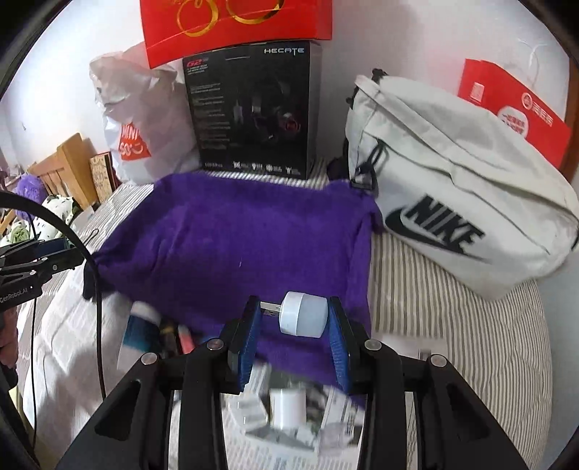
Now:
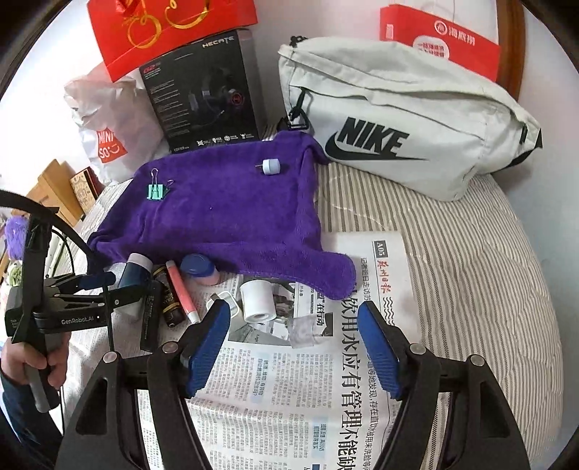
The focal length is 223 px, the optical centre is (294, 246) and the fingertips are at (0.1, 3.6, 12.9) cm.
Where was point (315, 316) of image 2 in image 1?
[345, 424]
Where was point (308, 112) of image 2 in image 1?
[379, 172]
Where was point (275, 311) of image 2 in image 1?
[305, 421]
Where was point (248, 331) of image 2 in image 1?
[269, 431]
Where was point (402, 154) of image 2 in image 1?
[469, 251]
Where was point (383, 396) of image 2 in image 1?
out of view
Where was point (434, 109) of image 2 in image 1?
[514, 208]
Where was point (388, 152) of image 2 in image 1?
[456, 245]
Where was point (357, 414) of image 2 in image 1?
out of view
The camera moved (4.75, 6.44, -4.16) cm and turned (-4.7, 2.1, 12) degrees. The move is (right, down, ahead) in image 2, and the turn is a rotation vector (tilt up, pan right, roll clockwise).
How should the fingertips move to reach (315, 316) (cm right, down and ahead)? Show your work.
In image 1: (345, 424)
Lens distortion: too large to triangulate
Depth ~ 19.5 cm
Right of the camera ~ 1.9 cm
Down from the camera ~ 6.4 cm
From the fingertips = (right, down, depth) - fingertips = (1.9, 6.4, 19.5) - (0.1, 3.6, 12.9) = (1.8, 2.8, 6.6) cm
If I closed now, would that point be between the fingertips? no
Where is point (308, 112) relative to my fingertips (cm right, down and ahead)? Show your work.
In image 1: (379, 172)
Lens distortion: too large to triangulate
Depth ~ 26.7 cm
Right of the camera ~ 1.9 cm
Down from the camera ~ -18.6 cm
From the fingertips = (right, down, depth) - fingertips = (1.9, -18.6, 26.7) - (0.1, 3.6, 12.9) = (1.8, -22.2, 13.8) cm
If I closed now, would that point be between the fingertips? no
